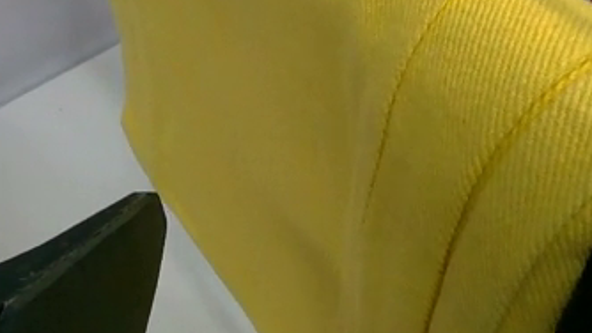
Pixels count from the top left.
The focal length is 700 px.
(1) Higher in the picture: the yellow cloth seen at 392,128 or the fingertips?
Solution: the yellow cloth seen at 392,128
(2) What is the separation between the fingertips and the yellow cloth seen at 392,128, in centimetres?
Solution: 2.5
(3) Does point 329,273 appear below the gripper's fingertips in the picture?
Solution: yes
